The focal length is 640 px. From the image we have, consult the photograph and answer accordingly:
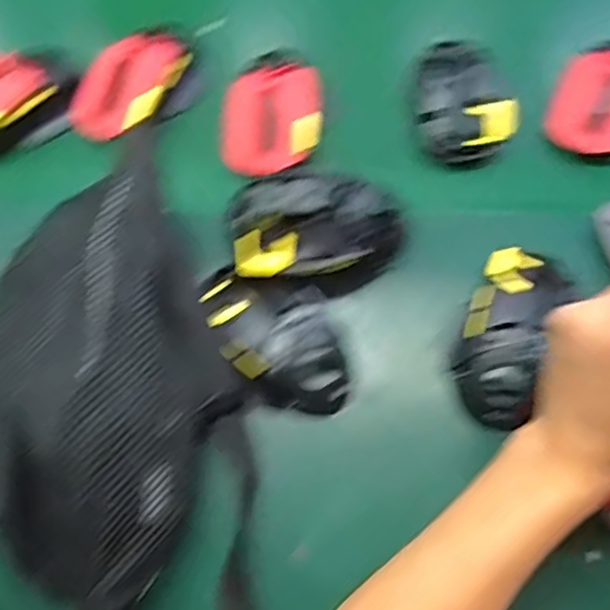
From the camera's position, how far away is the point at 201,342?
1.289ft

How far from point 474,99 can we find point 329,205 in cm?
16.4

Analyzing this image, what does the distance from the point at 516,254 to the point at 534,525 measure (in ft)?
0.595

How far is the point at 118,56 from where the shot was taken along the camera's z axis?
50.4 centimetres

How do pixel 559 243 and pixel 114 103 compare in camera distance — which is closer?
pixel 559 243

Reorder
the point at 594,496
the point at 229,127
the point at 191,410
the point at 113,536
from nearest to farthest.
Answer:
the point at 594,496 < the point at 113,536 < the point at 191,410 < the point at 229,127

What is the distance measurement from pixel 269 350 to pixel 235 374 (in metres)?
0.026

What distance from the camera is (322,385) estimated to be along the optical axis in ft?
1.333

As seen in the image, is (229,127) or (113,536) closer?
(113,536)

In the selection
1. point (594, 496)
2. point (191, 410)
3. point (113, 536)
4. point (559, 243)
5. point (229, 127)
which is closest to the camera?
point (594, 496)

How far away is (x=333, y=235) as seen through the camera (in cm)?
40.5

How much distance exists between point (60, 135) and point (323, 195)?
222mm

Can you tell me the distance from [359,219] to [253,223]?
0.068 meters

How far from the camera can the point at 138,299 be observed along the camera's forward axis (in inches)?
14.99

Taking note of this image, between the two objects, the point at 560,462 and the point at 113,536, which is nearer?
the point at 560,462

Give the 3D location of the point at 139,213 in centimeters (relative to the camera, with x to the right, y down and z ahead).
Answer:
(-9.9, -5.4, 38.9)

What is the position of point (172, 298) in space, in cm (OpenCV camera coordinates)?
(-8.0, -0.4, 39.0)

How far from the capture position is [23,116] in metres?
0.497

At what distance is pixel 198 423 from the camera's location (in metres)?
0.382

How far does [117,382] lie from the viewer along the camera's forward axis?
0.364 metres

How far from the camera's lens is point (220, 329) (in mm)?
401

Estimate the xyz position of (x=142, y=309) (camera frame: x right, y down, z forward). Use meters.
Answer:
(-0.096, 0.003, 0.381)

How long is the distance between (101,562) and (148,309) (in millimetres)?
143
